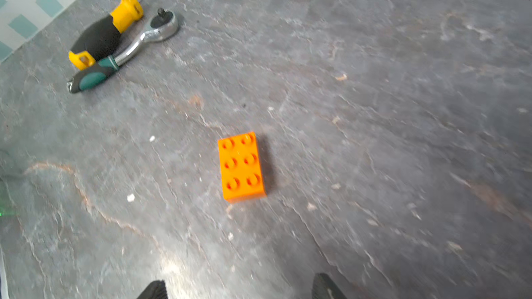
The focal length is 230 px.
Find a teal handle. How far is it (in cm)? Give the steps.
Location: (93, 75)
Edge pixels: (68, 89), (115, 63)
Apparent size = sqrt((115 - 68)^2 + (89 - 63)^2) = 54 px
True size: about 6.3 cm
Depth = focal length * true size / apparent size = 230 * 6.3 / 54 = 26.8 cm
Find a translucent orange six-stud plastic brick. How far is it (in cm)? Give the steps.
Location: (243, 185)
Edge pixels: (234, 136), (245, 199)
Apparent size = sqrt((245 - 234)^2 + (199 - 136)^2) = 64 px
True size: about 4.9 cm
Depth = focal length * true size / apparent size = 230 * 4.9 / 64 = 17.6 cm
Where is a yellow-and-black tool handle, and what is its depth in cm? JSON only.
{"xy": [97, 41], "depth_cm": 26.8}
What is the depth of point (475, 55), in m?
0.18
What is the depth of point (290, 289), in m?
0.16
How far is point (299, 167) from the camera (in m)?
0.19
